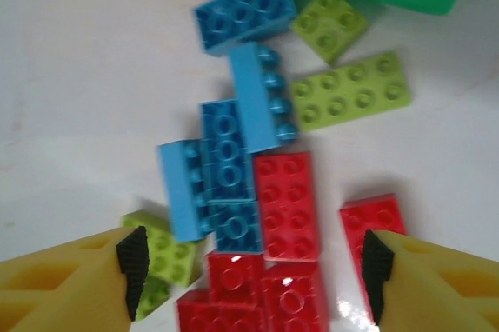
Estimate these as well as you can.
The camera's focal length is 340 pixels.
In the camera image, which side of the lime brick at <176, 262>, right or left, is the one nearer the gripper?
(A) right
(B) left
(A)

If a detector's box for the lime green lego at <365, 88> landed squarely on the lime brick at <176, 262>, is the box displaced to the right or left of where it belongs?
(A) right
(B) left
(B)

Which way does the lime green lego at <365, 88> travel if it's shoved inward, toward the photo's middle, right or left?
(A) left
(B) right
(A)

